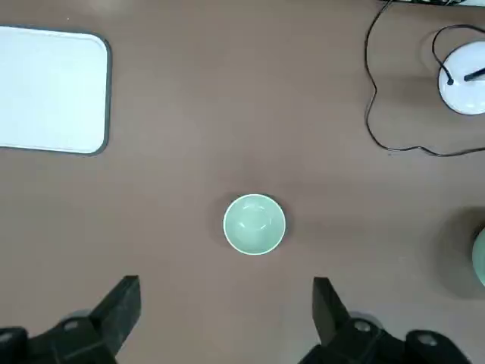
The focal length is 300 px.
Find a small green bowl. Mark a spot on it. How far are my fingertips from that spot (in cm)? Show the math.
Where the fingertips would meet: pixel (228, 281), depth ≈ 15.6 cm
Small green bowl: pixel (255, 223), depth ≈ 61.7 cm
Ahead = object depth − fingertip depth = 61.7 − 15.6 = 46.1 cm
Right of the fingertips ≈ 3.2 cm
Down from the fingertips ≈ 2.7 cm
Total distance = √(ahead² + right² + down²) = √(46.1² + 3.2² + 2.7²) = 46.3 cm
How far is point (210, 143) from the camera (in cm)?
61.2
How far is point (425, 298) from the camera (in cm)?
63.3
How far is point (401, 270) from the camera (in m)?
0.63
